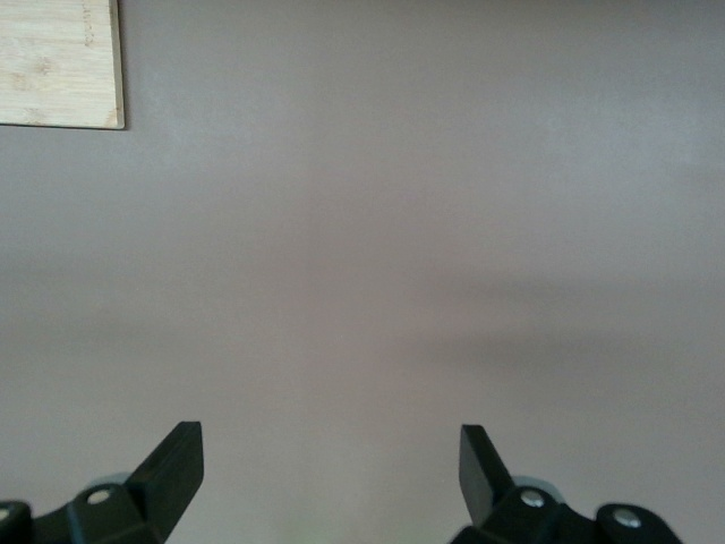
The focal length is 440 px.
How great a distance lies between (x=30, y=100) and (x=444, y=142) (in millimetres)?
498

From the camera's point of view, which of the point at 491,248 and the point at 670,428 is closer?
the point at 491,248

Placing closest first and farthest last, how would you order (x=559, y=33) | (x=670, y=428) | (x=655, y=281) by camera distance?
(x=559, y=33) < (x=655, y=281) < (x=670, y=428)

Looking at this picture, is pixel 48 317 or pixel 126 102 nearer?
pixel 126 102

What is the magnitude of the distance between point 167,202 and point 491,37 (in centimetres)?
44.3

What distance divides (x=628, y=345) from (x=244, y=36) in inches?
24.85

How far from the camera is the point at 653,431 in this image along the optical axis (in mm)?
618

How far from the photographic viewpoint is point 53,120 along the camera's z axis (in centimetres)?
52.2

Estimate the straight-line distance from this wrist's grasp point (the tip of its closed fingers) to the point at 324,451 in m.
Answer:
0.499

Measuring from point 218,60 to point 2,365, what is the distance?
0.501 m

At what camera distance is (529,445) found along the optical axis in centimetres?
62.1

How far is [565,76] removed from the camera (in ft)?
1.719

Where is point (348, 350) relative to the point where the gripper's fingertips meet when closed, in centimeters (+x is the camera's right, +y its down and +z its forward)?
(-1.2, 4.4, 42.8)

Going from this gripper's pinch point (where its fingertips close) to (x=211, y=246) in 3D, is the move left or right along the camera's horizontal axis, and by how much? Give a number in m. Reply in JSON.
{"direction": "left", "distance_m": 0.187}

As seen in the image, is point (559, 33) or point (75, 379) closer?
point (559, 33)

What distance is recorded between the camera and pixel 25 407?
1.987ft

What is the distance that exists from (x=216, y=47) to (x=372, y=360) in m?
0.436

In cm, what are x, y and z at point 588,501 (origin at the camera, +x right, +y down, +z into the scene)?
(32.9, 33.6, 64.0)

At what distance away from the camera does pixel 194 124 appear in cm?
53.2

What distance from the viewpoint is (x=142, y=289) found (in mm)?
573

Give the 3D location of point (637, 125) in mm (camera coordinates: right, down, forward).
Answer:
(335, -183, 536)

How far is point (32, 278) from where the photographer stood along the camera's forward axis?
569mm

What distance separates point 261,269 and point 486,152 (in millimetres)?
321

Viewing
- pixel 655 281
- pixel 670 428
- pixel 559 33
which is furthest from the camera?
pixel 670 428

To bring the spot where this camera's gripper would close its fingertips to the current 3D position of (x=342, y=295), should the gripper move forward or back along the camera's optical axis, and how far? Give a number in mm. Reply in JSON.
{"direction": "forward", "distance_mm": 412}

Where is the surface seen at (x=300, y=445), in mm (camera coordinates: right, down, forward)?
(-92, 244, 620)

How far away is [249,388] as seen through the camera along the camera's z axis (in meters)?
0.602
